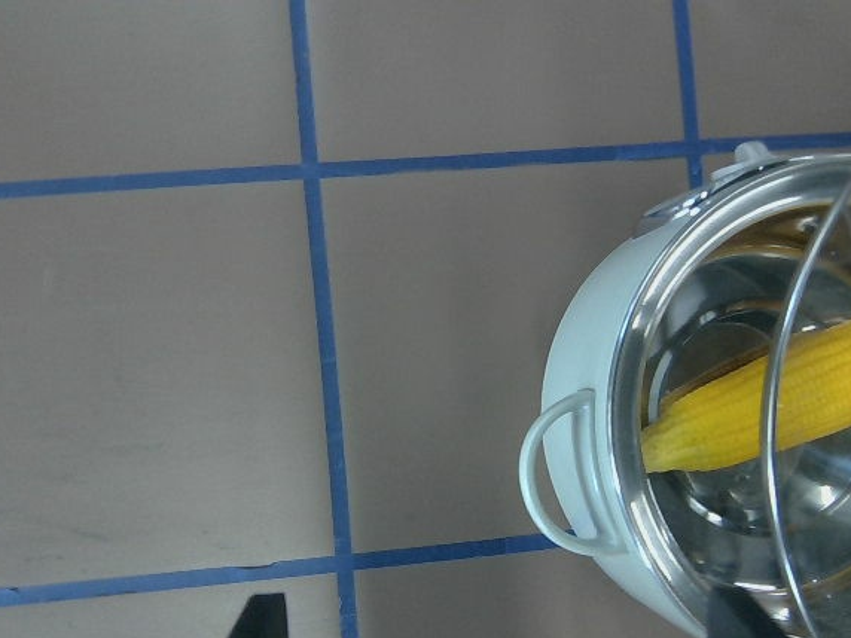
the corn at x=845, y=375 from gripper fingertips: 268 millimetres.
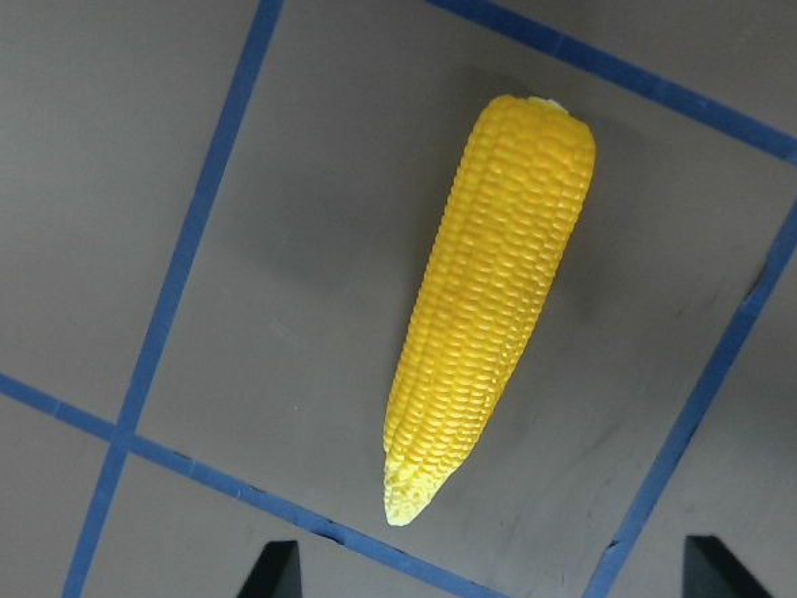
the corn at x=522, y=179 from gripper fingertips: 126 millimetres.
